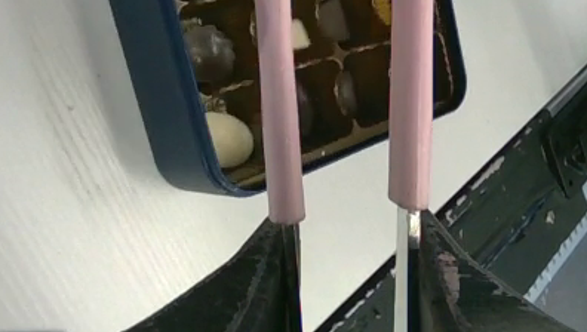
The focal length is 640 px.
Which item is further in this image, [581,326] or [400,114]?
[581,326]

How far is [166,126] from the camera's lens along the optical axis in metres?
0.307

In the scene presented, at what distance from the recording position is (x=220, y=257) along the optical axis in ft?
1.178

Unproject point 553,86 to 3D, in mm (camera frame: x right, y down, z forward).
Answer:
(232, -70, 546)

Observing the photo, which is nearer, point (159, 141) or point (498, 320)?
point (498, 320)

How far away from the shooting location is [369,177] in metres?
0.421

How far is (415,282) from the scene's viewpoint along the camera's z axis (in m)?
0.106

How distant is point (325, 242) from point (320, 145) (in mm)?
87

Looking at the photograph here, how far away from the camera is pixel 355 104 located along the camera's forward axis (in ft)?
1.156

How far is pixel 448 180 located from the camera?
0.467 metres

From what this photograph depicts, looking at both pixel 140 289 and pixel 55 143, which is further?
pixel 140 289

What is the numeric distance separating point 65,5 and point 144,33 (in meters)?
0.044

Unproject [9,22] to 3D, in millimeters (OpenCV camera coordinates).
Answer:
(-124, -63, 292)

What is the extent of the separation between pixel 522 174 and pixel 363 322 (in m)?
0.198

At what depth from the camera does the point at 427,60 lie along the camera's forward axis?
107 mm

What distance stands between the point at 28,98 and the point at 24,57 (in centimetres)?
1.9

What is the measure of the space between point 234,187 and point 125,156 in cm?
6.3

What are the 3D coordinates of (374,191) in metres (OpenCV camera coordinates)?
(0.055, 0.017, 0.424)

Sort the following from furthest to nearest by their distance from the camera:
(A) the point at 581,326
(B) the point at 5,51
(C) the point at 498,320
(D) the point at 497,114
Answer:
(A) the point at 581,326 > (D) the point at 497,114 > (B) the point at 5,51 > (C) the point at 498,320

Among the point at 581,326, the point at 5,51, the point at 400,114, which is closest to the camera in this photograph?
the point at 400,114

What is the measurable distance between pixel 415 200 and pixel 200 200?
24.7cm

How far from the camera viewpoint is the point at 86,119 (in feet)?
1.029

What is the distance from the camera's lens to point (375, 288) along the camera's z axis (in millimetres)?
426
